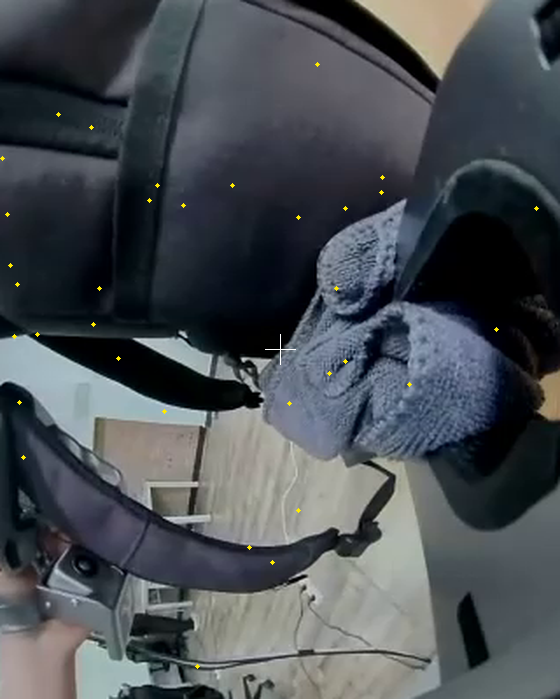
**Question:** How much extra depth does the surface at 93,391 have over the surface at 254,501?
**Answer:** 0.63 metres

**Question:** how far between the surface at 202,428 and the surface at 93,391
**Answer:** 1.43 metres

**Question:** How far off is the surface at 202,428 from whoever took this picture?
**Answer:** 3.33 metres

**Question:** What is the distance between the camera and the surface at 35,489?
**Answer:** 0.11 metres

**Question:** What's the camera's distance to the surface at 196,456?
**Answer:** 3.32 metres

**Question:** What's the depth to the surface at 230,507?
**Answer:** 2.30 metres

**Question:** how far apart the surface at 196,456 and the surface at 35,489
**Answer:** 3.62 metres

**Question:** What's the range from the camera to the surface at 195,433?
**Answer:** 3.29 metres

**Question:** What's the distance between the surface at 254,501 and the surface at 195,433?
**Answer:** 1.66 metres

